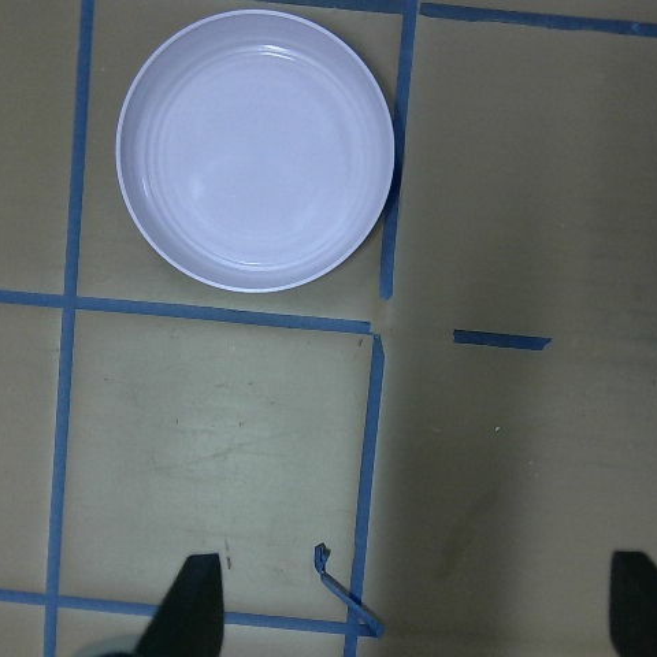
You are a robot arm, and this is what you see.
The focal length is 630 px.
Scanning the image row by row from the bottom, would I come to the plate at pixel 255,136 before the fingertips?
No.
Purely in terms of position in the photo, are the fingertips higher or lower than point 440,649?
Higher.
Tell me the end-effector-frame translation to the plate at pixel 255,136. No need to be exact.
Left by 99 mm; up by 169 mm; forward by 332 mm.
